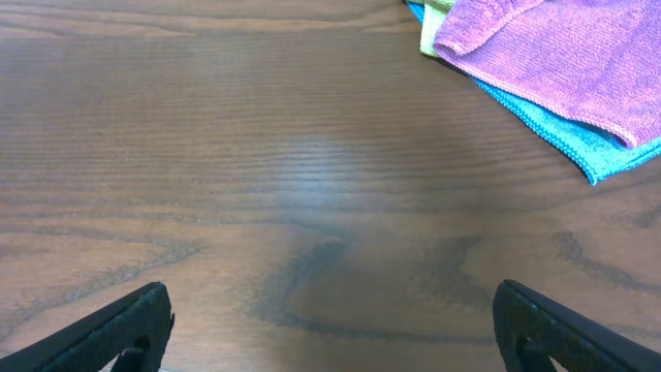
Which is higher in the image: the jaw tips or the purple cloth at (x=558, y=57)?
the purple cloth at (x=558, y=57)

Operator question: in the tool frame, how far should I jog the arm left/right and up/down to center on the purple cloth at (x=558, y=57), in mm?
right by 149; up by 57

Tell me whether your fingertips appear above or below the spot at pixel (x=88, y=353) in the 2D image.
above

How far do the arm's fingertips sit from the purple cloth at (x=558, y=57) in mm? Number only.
226

